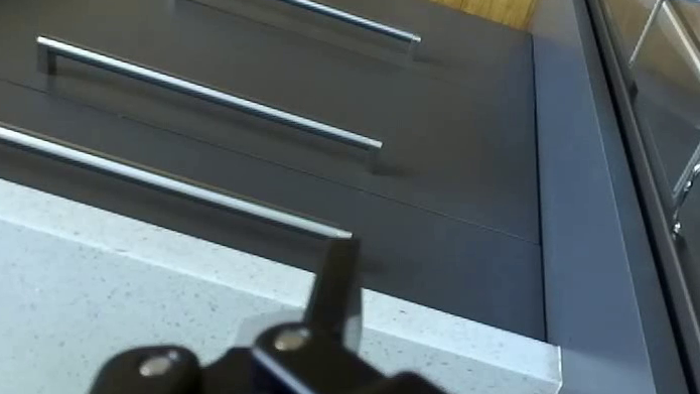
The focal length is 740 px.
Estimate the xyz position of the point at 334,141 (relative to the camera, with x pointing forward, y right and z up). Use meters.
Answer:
(0.743, -0.014, 0.056)

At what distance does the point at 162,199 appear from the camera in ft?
1.91

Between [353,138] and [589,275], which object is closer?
[589,275]

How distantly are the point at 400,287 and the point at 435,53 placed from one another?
0.53m

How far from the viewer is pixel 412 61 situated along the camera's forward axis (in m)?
0.98

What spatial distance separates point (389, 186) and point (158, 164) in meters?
0.21

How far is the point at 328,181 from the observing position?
682 millimetres

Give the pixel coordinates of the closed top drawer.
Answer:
(169, 156)

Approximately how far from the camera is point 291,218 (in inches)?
22.82

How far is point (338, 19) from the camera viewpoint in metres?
1.02

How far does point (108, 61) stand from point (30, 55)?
0.255 ft

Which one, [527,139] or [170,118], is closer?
[170,118]

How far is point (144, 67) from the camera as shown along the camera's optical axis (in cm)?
73.2

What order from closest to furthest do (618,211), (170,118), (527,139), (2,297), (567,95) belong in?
(618,211), (2,297), (170,118), (567,95), (527,139)

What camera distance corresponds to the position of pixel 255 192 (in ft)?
2.10

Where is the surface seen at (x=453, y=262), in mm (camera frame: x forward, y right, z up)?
(624, 89, -56)

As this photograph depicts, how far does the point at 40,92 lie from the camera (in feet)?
2.26

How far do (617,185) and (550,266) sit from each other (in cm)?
12.5
